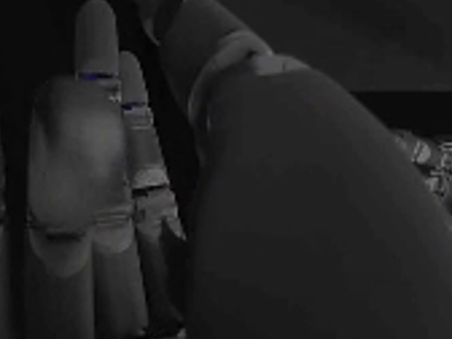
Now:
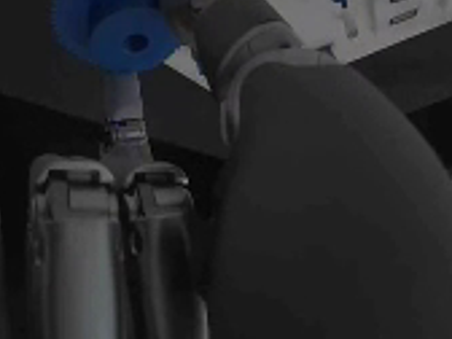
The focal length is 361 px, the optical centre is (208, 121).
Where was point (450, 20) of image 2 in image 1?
out of view
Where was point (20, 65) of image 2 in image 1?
out of view
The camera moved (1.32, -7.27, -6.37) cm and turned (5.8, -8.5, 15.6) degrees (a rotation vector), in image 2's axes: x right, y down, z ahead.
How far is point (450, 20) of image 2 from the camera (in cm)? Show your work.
Same point in image 1: out of view, so can't triangulate
Depth by eye ≈ 31.0 cm
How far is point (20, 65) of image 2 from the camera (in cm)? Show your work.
Same point in image 1: out of view, so can't triangulate
Depth by eye ≈ 23.4 cm
